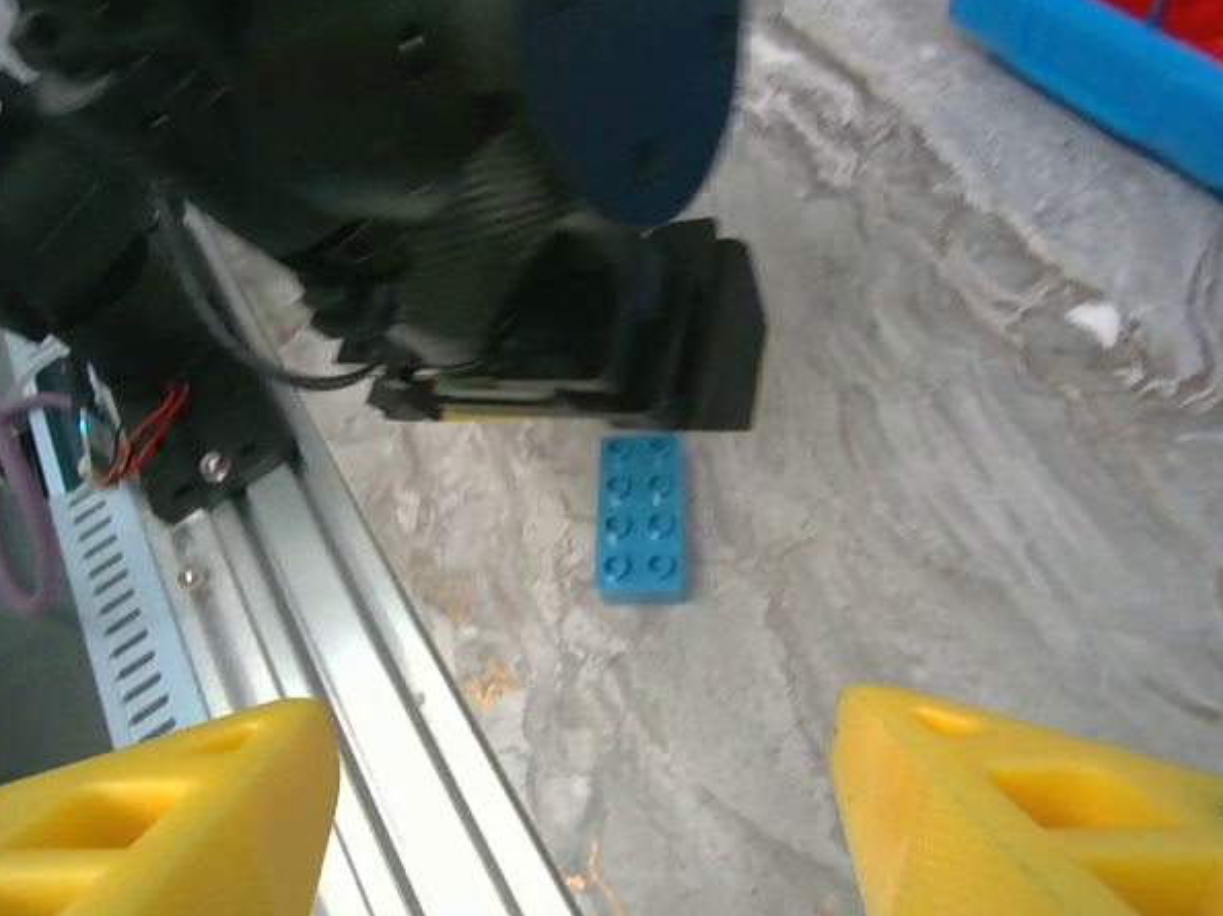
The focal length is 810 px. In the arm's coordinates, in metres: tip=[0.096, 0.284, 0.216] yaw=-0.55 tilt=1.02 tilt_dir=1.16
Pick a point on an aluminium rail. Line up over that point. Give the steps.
Aluminium rail: pixel (346, 548)
Where the gripper would land: (713, 853)
Gap right in the image ≈ -0.143 m
Gap up in the image ≈ 0.119 m
Image right, in the arm's axes = (cos(yaw), sin(yaw)) = (cos(-0.55), sin(-0.55)) = (0.853, -0.523)
Image up, in the arm's axes = (-sin(yaw), cos(yaw)) = (0.523, 0.853)
Move = gap right × image right + gap up × image up = -0.143 × (0.853, -0.523) + 0.119 × (0.523, 0.853) = (-0.060, 0.176) m
Target = tip + move = (0.096, 0.284) + (-0.060, 0.176) = (0.036, 0.460) m
Length of the move = √((-0.060)² + 0.176²) = 0.186 m
Lined up to begin with (within 0.02 m)? 0.186 ≥ 0.02, so no
